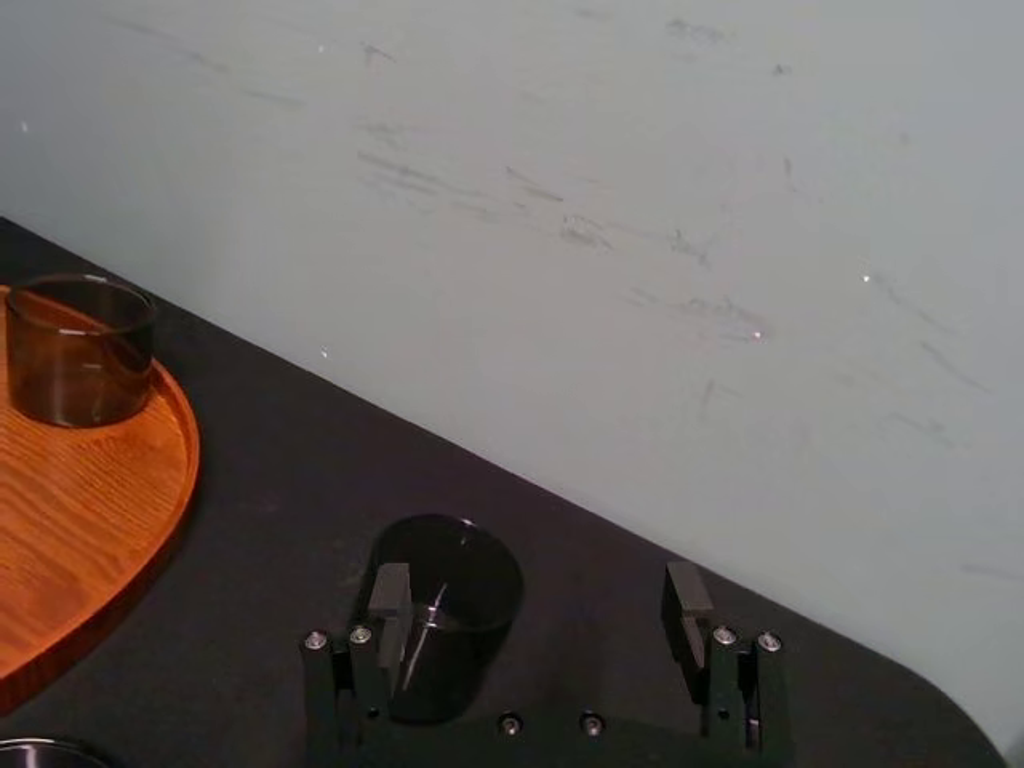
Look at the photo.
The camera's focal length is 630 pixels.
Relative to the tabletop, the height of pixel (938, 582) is 6 cm.
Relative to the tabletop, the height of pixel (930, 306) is 21 cm.
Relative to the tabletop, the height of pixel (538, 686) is 0 cm.
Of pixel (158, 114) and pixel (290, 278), pixel (158, 114) is higher.
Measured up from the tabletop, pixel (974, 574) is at 7 cm.
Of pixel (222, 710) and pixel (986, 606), pixel (986, 606) is higher.
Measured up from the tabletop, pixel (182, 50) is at 18 cm.
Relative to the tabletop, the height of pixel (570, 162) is 20 cm.
